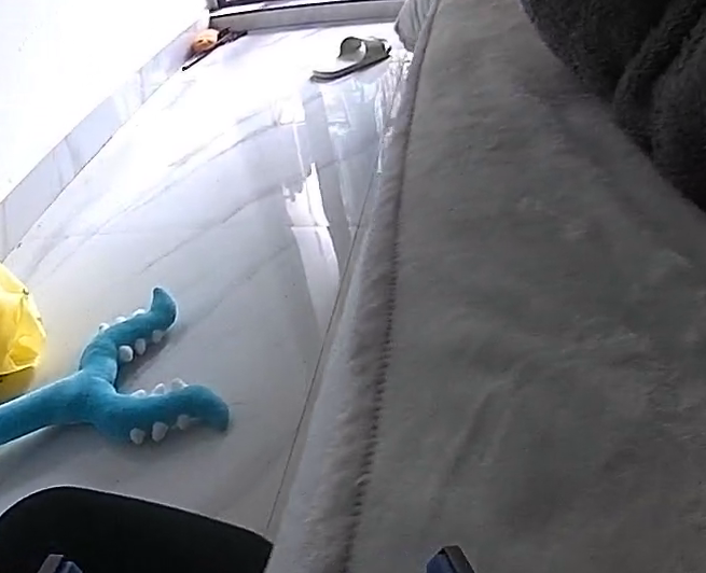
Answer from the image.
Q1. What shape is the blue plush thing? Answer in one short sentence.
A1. It is forked like a Y, with two curved arms.

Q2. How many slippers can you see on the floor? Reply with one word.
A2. One

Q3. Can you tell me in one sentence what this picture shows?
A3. A shiny, pale marbled floor with a blue plush object, something yellow and a slipper on it lies beside a large surface covered in soft grey fabric.

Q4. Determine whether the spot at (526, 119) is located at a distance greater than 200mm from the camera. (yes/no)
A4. yes

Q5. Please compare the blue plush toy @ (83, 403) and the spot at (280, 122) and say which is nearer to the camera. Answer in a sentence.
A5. Between the spot at (280, 122) and the blue plush toy @ (83, 403), the nearer to the camera turns out to be the blue plush toy @ (83, 403).

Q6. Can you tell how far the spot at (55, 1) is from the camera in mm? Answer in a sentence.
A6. From where the picture was taken, the spot at (55, 1) is about 1348mm away.

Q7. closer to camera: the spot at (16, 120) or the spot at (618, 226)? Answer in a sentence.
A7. Between the spot at (16, 120) and the spot at (618, 226), the one closer to the camera is the spot at (618, 226).

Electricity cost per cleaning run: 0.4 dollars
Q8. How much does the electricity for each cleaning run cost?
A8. 0.4 dollars

